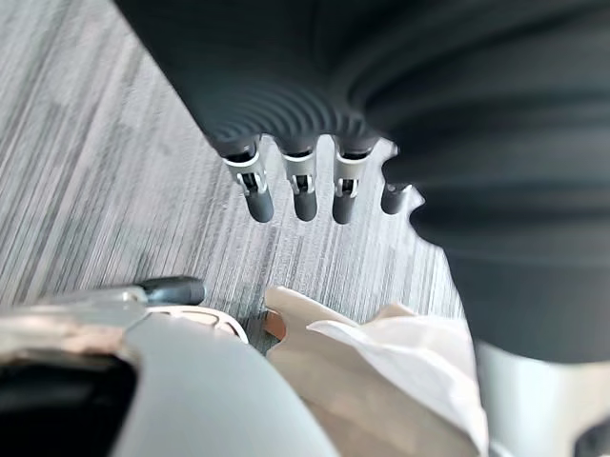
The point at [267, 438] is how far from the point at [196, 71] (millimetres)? 103
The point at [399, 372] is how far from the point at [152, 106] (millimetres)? 590
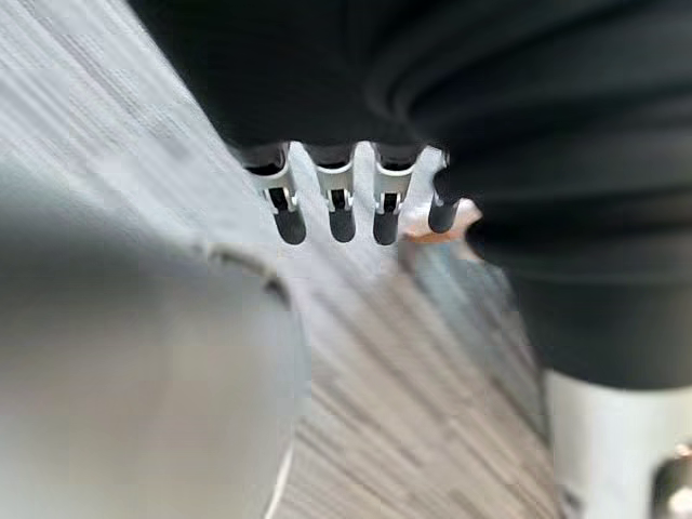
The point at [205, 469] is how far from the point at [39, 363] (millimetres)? 92
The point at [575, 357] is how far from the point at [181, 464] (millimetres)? 165
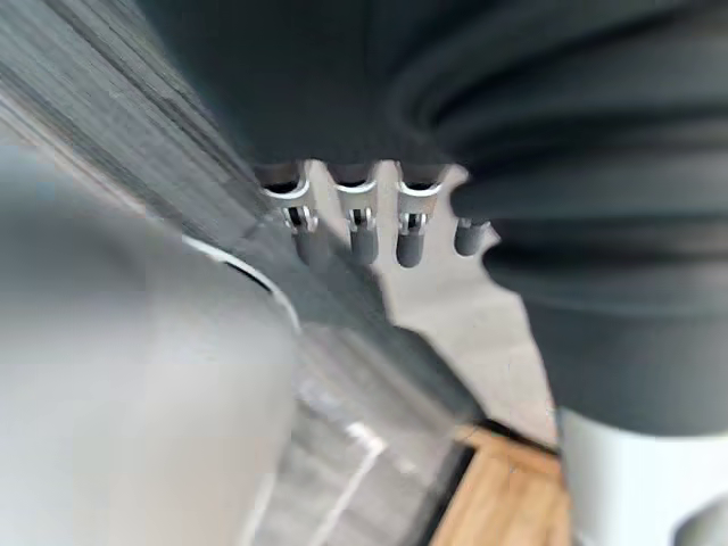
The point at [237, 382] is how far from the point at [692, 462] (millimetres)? 120
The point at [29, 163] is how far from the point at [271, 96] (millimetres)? 82
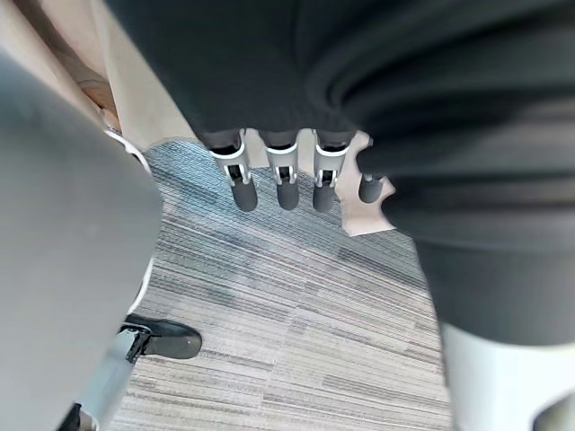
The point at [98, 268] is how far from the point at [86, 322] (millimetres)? 19
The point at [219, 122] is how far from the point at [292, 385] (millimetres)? 755
